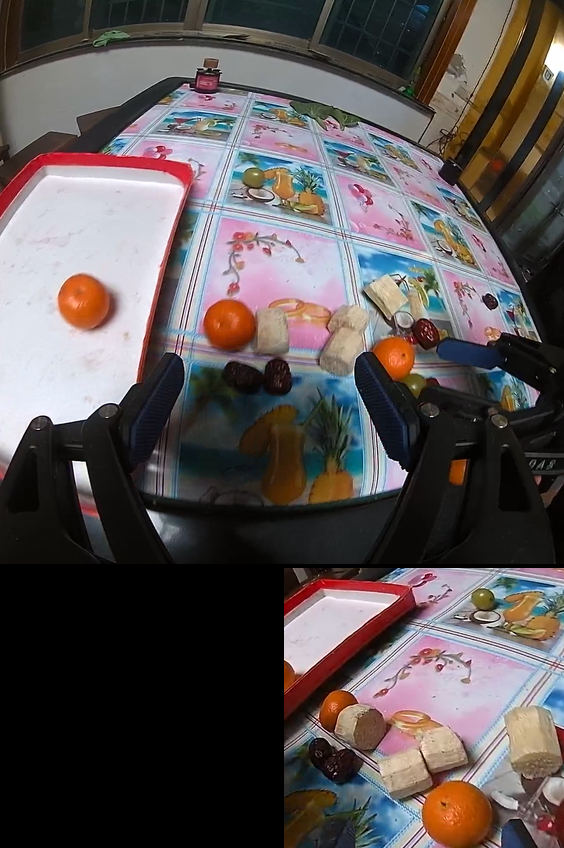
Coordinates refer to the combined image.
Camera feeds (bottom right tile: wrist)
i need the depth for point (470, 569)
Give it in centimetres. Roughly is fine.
Approximately 41 cm

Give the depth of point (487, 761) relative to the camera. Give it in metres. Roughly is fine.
Approximately 0.19 m

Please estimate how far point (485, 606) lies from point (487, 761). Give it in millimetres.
Approximately 192 mm

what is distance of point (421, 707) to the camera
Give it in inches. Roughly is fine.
Approximately 10 in

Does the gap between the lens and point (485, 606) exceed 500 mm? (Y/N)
N

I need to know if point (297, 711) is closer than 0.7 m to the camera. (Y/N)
Y

